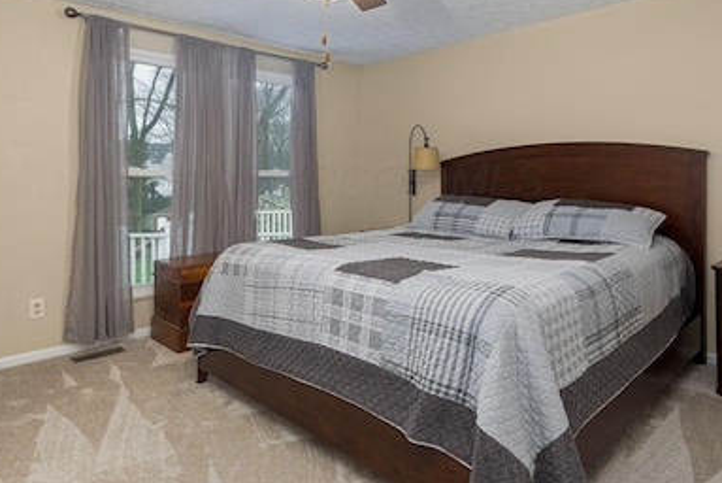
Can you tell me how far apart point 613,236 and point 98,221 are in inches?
131

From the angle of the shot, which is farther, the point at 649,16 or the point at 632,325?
the point at 649,16

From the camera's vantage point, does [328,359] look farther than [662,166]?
No

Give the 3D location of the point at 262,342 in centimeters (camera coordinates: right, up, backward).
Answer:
(-44, -45, -257)

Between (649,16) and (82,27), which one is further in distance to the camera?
(82,27)

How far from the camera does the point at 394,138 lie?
4.97m

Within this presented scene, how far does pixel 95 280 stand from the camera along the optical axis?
3780 millimetres

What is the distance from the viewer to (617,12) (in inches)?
126

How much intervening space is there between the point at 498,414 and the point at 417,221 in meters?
2.50

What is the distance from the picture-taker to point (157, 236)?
14.3 ft

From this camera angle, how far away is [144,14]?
379cm

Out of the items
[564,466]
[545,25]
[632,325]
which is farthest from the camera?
[545,25]

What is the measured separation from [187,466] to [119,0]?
9.64 feet

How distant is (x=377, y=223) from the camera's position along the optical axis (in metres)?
5.26

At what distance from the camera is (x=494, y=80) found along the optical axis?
13.3ft

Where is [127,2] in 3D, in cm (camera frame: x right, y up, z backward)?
(-156, 163, -356)

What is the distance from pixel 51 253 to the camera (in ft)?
12.2

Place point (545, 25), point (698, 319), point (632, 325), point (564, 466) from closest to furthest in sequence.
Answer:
1. point (564, 466)
2. point (632, 325)
3. point (698, 319)
4. point (545, 25)

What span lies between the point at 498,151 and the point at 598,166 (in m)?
0.84

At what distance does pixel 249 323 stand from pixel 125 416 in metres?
0.75

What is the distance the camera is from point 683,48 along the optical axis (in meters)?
2.92

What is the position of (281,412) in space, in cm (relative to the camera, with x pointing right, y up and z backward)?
(-34, -75, -250)

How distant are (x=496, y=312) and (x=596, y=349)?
1.87 ft
